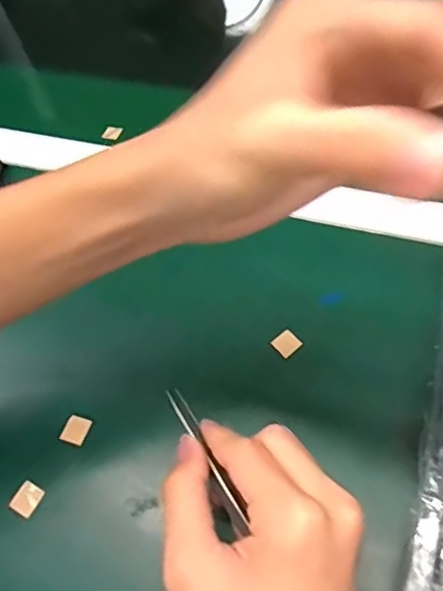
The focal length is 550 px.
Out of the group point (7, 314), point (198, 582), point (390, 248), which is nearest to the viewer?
point (198, 582)

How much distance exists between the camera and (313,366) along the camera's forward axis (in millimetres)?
382

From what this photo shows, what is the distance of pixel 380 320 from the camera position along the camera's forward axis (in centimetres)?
38.6

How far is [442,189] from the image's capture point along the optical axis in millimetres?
134

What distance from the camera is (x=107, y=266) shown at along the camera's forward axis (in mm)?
262

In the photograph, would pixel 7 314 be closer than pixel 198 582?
No

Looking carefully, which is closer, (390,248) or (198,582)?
(198,582)

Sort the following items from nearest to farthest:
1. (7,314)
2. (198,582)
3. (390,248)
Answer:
(198,582) < (7,314) < (390,248)

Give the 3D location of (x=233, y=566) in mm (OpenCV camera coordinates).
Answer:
(7, 114, 251)

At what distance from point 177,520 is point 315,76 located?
0.201 metres

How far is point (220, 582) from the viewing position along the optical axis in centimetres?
24.9

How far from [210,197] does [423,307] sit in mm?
246

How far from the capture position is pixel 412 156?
13.3 centimetres

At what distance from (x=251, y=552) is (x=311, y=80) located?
0.191m

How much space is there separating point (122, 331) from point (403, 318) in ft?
0.660

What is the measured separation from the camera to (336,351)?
38.5cm

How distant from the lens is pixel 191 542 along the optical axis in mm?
259

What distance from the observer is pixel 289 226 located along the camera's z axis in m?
0.406

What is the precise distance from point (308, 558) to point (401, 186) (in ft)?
0.542

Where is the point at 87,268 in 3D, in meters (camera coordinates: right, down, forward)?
(-0.060, -0.014, 0.261)

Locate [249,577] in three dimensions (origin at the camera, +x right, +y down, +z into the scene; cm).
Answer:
(1.3, 11.3, 24.0)
